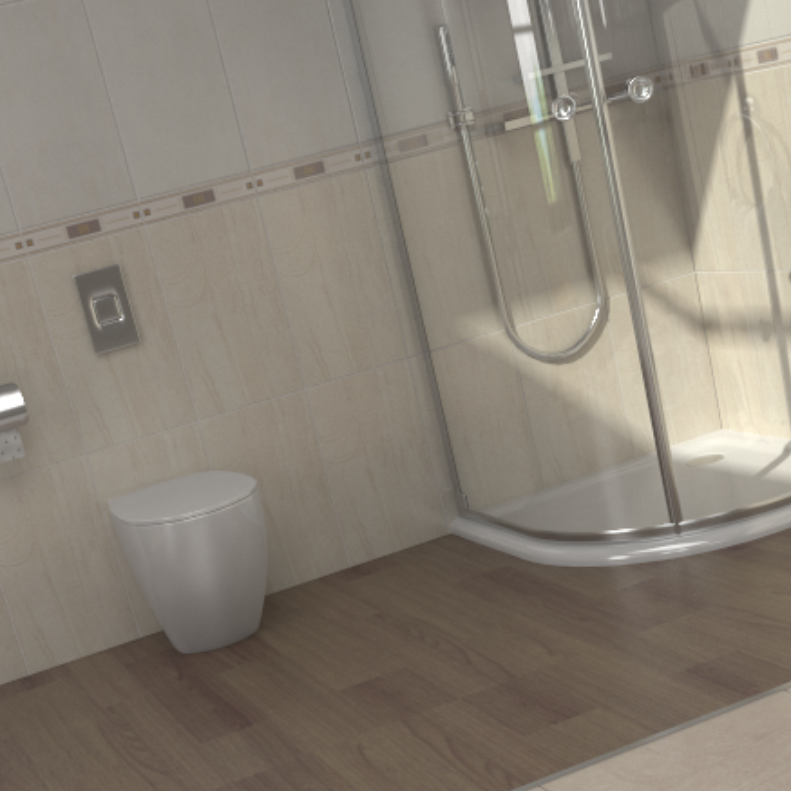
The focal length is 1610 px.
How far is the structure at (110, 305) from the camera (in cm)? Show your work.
Endpoints: (97, 269), (119, 348)
True span: about 20.3 cm
Span in the image = sqrt((119 - 97)^2 + (348 - 269)^2) = 82 px
Distance = focal length * true span / span in the image = 1610 * 20.3 / 82 = 398.6 cm
